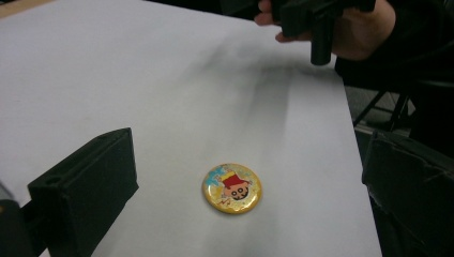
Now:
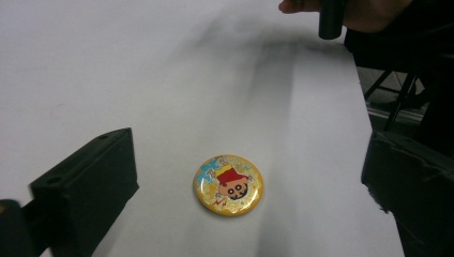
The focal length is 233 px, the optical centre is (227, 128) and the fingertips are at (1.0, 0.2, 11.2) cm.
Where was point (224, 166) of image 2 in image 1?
[228, 172]
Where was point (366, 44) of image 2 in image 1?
[354, 69]
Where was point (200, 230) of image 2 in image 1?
[208, 225]
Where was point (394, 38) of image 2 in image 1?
[377, 64]
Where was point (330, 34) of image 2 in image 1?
[321, 61]
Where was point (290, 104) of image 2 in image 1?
[285, 121]
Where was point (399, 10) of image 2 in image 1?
[380, 42]
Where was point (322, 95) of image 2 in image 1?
[314, 114]
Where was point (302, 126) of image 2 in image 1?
[296, 140]
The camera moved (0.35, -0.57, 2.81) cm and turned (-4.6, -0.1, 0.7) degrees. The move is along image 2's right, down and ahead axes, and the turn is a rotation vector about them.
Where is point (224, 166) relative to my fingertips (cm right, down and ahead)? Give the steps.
Same point in image 1: (228, 172)
Lens distortion: small
With the camera's turn undone = (228, 172) rotated by (4.6, 0.1, -0.7) degrees = (229, 153)
Shift in y = 153 - 166 = -13 px
Pixels from centre = 153 - 128 = 25 px
Depth = (focal length * move down - pixels from centre * move ahead) / shift = (233 * (-0.57) - 25 * 2.81) / (-13) = (-132.81 - 70.25) / (-13) = -203.06 / (-13) = 15.6 cm
Right of the camera = (x - centre x) * depth / focal length = (224 - 227) * 15.6 / 233 = -0.2 cm
Down from the camera = (y - centre y) * depth / focal length = (166 - 128) * 15.6 / 233 = 2.5 cm
From the fingertips = (right, down, depth) - fingertips = (-0.2, 2.5, 15.6) - (1.0, 0.2, 11.2) = (-1.2, 2.3, 4.4) cm
Between the fingers? no
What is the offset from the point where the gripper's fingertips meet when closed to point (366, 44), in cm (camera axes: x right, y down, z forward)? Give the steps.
Same point in image 1: (354, 69)
Lens distortion: small
With the camera's turn undone = (354, 69) rotated by (4.6, 0.1, -0.7) degrees = (357, 47)
Shift in x = 357 - 366 = -9 px, too small to triangulate
Depth ≈ 28.0 cm
Right of the camera ≈ 16.9 cm
Down from the camera ≈ -10.2 cm
From the fingertips = (right, down, depth) - fingertips = (16.9, -10.2, 28.0) - (1.0, 0.2, 11.2) = (15.9, -10.4, 16.8) cm
Between the fingers? no
